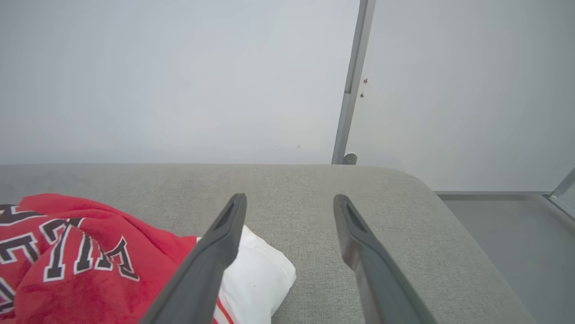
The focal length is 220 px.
What distance separates the garment @ (90,256) from the camera?
Options: 18.7 cm | 12.2 cm
18.7 cm
What distance separates the point at (459,306) from the camera?
Options: 8.7 cm | 5.3 cm | 14.1 cm | 22.8 cm
22.8 cm
What distance separates the point at (466,67) from the camera?
Options: 116.5 cm | 29.1 cm | 232.8 cm | 58.3 cm
58.3 cm
What distance separates the point at (121,27) from the camera?
Options: 73.7 cm | 43.4 cm
43.4 cm
What distance separates the point at (72,311) from the camera?
Options: 9.6 cm | 16.8 cm
16.8 cm
What distance separates the point at (256,92) from the camera?
Options: 28.5 cm | 52.5 cm
52.5 cm
Which object lies further away from the lens, the point at (413,22) or the point at (349,155)?
Options: the point at (349,155) | the point at (413,22)
the point at (349,155)
Estimate the real-world distance between the point at (121,27) and the garment @ (90,256).
Options: 16.6 cm | 27.6 cm | 76.9 cm | 46.1 cm
46.1 cm
